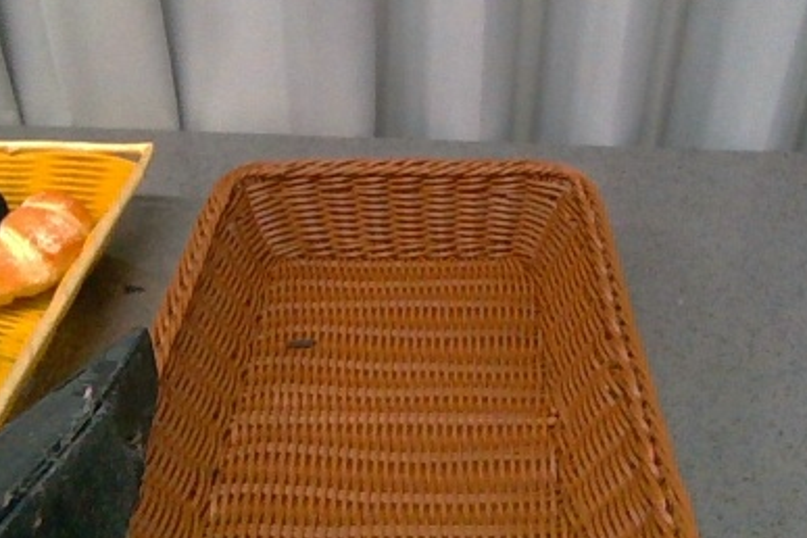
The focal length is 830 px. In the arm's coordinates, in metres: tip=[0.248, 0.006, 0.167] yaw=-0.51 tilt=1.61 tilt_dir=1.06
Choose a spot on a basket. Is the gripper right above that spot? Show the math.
Basket: at (409, 453)
Spot straight below the gripper: below the image
Error right in the image ~ -0.016 m
Error up in the image ~ 0.221 m
Image right, in the arm's axes = (cos(yaw), sin(yaw)) = (cos(-0.51), sin(-0.51)) = (0.873, -0.488)
Image up, in the arm's axes = (-sin(yaw), cos(yaw)) = (0.488, 0.873)
Move = error right * image right + error up * image up = -0.016 * (0.873, -0.488) + 0.221 * (0.488, 0.873) = (0.094, 0.201) m
Target = tip + move = (0.248, 0.006) + (0.094, 0.201) = (0.342, 0.207) m
Distance to move = sqrt(0.094**2 + 0.201**2) = 0.222 m
Lined up (within 0.02 m)? 0.222 >= 0.02, so no
